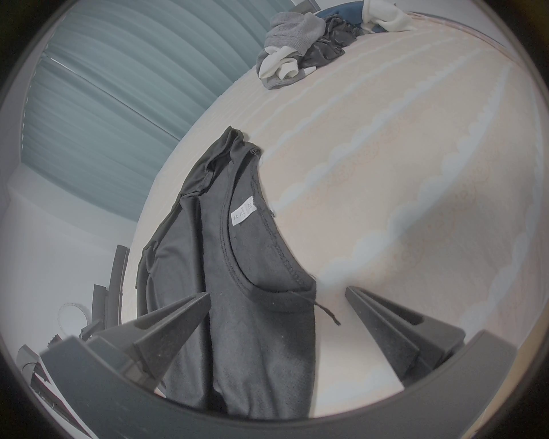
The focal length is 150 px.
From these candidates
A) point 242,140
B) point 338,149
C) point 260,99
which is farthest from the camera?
point 260,99

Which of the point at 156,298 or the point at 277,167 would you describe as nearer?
the point at 277,167

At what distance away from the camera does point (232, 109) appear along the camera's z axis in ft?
1.260

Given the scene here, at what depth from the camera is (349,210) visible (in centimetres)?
9.7

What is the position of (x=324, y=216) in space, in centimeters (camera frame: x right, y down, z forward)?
(3.7, -0.2, 10.7)

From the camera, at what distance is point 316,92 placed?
17.1cm

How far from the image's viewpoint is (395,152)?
87mm

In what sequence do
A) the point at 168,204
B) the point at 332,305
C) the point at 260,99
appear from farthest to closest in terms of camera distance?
the point at 168,204 > the point at 260,99 > the point at 332,305

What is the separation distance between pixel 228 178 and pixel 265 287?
6.24 inches

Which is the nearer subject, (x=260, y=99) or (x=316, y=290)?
(x=316, y=290)

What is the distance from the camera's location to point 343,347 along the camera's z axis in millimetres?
67

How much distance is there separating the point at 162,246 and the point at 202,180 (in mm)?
185

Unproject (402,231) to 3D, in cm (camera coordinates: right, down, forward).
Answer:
(7.7, 0.7, 7.2)

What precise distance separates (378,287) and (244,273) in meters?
0.103

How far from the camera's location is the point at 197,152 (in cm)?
40.1

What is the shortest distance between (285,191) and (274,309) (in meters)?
0.100

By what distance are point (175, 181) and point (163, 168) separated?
2.822 ft

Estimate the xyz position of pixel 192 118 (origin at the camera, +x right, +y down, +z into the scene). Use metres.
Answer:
(-0.791, -0.984, 1.161)

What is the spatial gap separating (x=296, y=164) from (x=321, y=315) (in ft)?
0.427

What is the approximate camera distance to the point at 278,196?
0.140m

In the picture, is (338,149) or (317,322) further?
(338,149)

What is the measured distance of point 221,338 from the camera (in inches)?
4.29

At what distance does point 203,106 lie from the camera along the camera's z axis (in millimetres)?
1103
